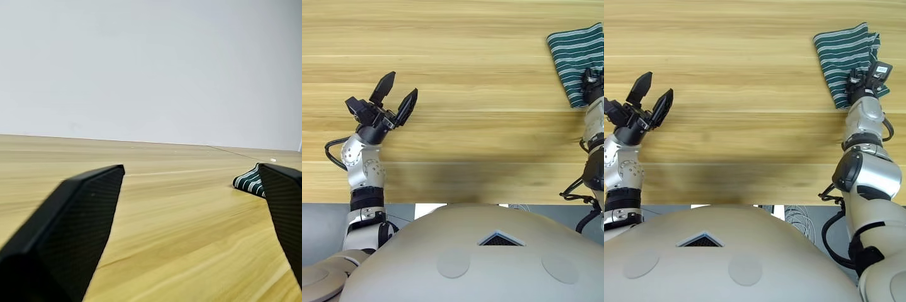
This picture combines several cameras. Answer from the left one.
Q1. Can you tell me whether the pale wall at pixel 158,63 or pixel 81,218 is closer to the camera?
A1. Closer: pixel 81,218

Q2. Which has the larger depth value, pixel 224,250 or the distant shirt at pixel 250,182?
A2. The more distant is the distant shirt at pixel 250,182.

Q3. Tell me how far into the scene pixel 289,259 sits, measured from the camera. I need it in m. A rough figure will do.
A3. I'd estimate 0.06 metres.

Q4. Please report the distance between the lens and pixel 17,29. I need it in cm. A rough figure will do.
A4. I'd estimate 54 centimetres.

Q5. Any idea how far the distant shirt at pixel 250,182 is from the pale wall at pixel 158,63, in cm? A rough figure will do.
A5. My estimate is 57 centimetres.

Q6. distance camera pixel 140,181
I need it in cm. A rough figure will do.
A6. The depth is 37 centimetres.

